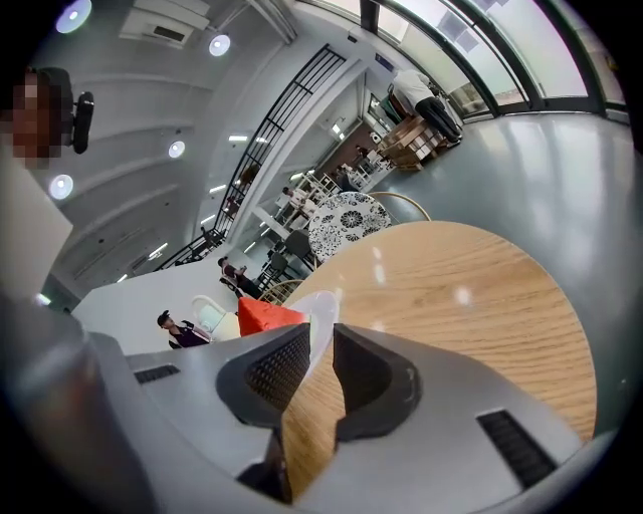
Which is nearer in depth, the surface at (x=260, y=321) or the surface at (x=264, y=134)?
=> the surface at (x=260, y=321)
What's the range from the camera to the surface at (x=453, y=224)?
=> 0.16 metres
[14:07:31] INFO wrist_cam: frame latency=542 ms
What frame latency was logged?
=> 542 ms
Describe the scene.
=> A gripper with dark fingers reaches over a light wooden table in a large, bright indoor space. Beyond it are a black-and-white patterned round table, chairs and several people. There are tall windows, a shiny grey floor and an upper level with a dark railing.
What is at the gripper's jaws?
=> A thin, pale, translucent item, possibly being gripped.
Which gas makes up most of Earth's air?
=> Nitrogen
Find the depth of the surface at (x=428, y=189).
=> 1.62 metres
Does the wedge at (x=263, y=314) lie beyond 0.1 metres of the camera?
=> yes
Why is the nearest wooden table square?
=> It isn't; its top is rounded.
